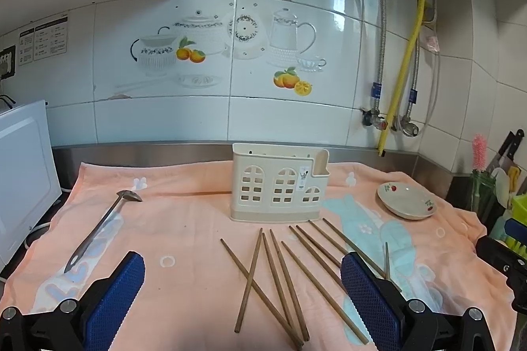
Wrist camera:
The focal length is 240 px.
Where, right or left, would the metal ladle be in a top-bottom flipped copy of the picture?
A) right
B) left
B)
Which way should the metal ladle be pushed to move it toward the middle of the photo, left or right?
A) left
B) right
B)
